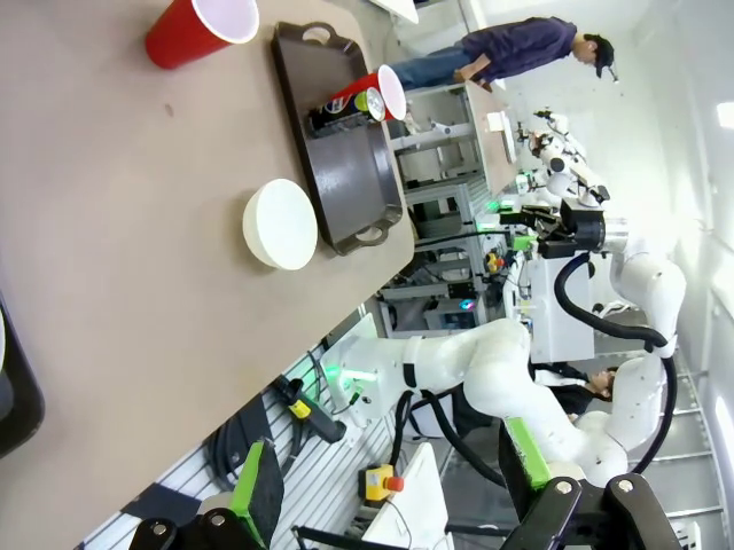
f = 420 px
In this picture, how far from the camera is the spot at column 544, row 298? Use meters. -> 2.412m.
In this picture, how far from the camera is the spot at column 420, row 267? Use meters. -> 2.866m.
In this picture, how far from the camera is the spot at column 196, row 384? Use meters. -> 0.468m.
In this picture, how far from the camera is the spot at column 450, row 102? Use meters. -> 2.777m.
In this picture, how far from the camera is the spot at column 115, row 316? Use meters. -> 0.371m.
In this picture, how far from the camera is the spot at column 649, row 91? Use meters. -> 3.195m.
